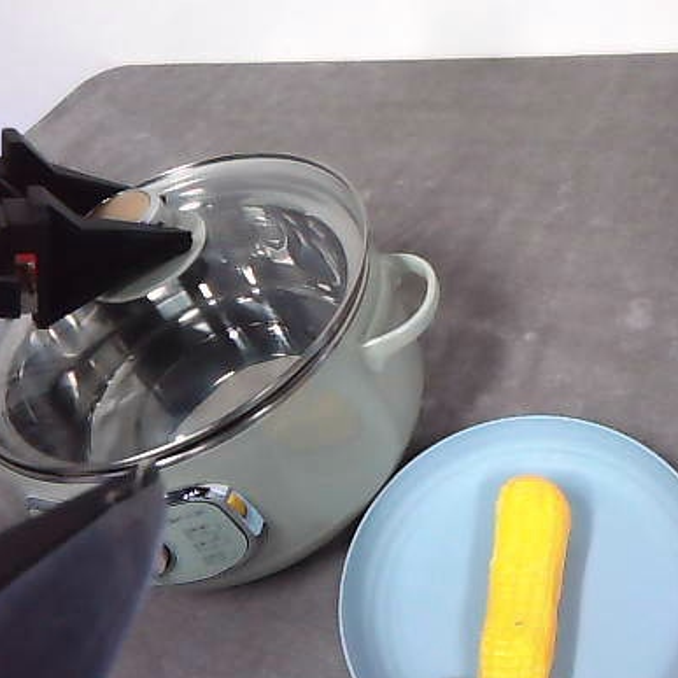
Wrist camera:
If the plate at (643, 605) stays put, which way does the corn go to reach it, right or left? Return JSON.
Answer:
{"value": "right"}
Vertical direction only, in the image: which way is the lid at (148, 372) from the corn, up or down? Return JSON.
Answer:
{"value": "up"}
To get to the corn in this view, which way must the lid slide, left or right? Return JSON.
Answer:
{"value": "right"}
To avoid the plate at (643, 605), does the gripper need to move down or up in the image? Return JSON.
Answer:
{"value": "up"}
